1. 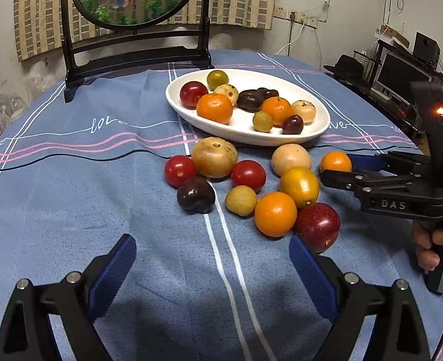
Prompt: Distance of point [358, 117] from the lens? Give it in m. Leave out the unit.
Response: 0.356

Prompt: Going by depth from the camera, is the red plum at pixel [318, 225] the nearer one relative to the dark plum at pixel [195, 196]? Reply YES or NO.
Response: YES

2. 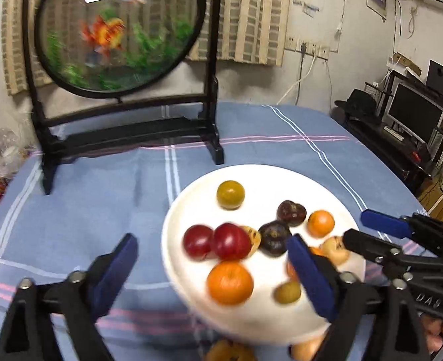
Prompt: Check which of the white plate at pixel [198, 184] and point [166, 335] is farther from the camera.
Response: white plate at pixel [198, 184]

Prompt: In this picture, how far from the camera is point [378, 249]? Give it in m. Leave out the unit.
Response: 0.110

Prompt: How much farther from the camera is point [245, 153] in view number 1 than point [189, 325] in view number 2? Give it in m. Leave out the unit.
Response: 0.071

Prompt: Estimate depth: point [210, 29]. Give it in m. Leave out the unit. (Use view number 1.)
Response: 0.906

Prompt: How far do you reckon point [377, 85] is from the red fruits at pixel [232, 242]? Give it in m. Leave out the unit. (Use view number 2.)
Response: 1.518

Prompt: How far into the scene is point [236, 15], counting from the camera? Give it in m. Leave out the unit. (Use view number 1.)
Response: 0.751

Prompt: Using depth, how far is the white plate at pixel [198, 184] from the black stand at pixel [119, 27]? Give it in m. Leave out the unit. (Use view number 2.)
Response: 0.286

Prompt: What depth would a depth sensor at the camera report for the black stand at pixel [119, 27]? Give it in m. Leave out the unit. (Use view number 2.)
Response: 0.227

